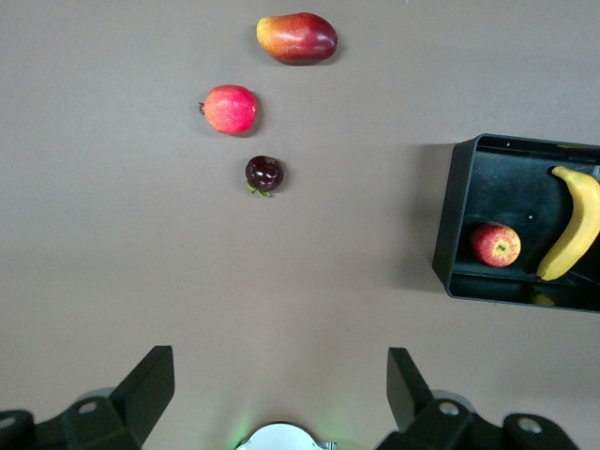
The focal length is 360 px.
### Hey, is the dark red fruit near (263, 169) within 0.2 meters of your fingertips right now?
No

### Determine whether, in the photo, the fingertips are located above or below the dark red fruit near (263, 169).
Below

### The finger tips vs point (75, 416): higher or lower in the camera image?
Higher

